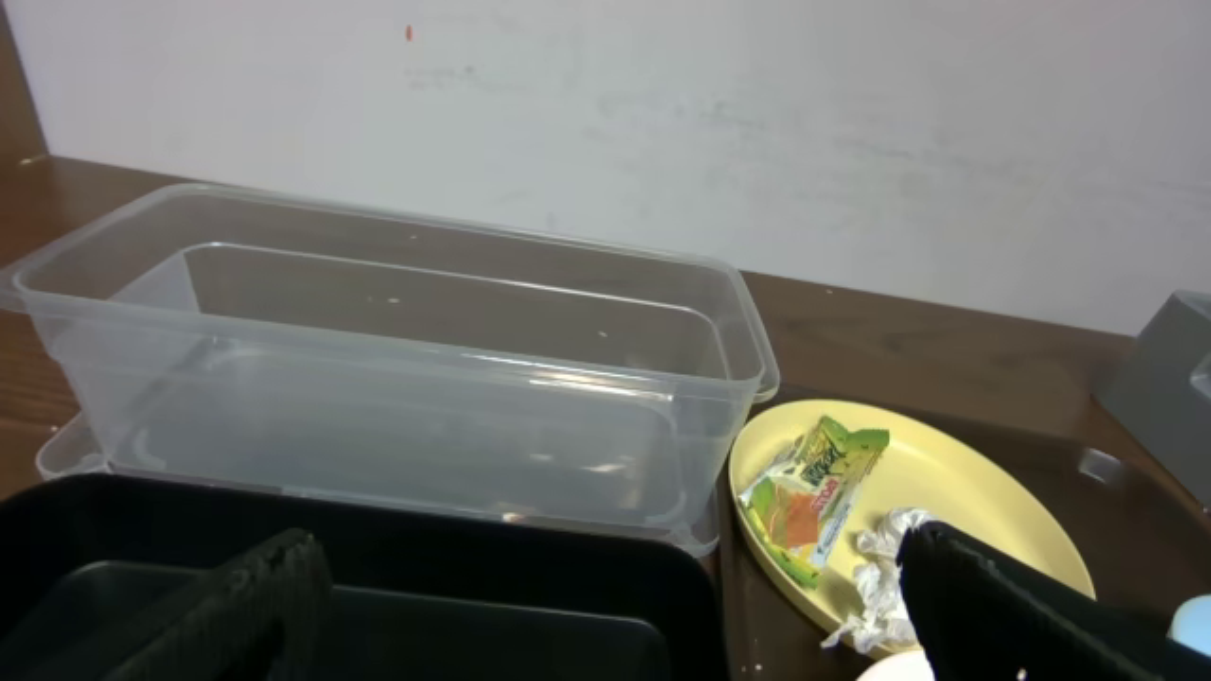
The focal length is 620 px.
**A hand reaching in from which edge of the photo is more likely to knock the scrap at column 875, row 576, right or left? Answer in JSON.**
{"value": "right"}

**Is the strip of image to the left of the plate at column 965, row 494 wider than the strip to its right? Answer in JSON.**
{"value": "yes"}

